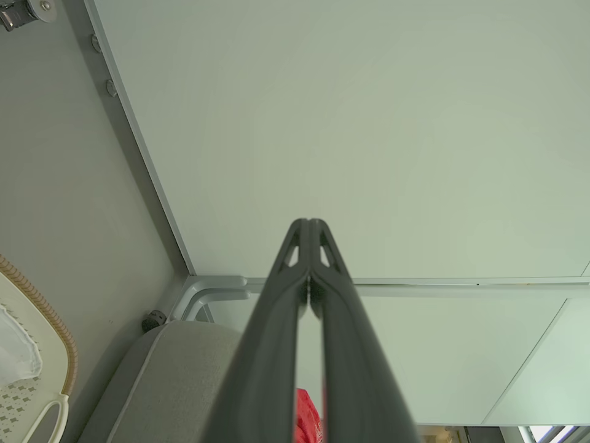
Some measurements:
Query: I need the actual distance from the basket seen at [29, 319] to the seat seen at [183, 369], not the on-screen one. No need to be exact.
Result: 38 cm
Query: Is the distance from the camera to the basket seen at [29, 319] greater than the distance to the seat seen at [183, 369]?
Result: no
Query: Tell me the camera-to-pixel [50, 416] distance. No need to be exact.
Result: 40 cm
